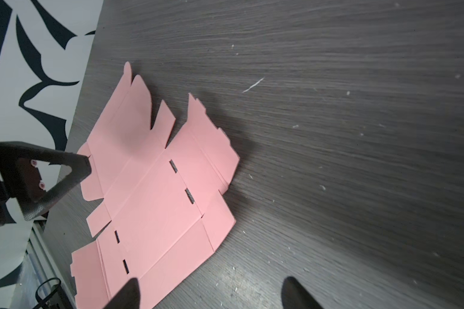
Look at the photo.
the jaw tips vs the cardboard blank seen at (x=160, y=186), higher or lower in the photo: lower
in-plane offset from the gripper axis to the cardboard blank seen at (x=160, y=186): left: 65 mm, down: 45 mm
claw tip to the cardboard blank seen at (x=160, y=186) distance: 184 mm
